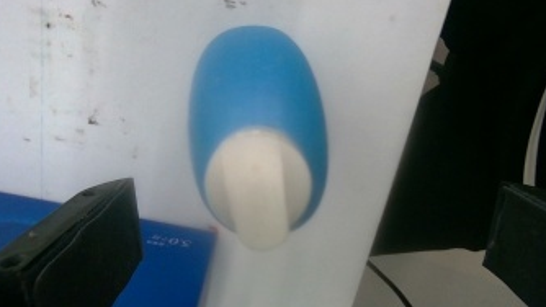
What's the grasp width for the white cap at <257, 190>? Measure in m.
~0.033 metres

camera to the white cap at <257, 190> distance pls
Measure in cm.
~10.2 centimetres

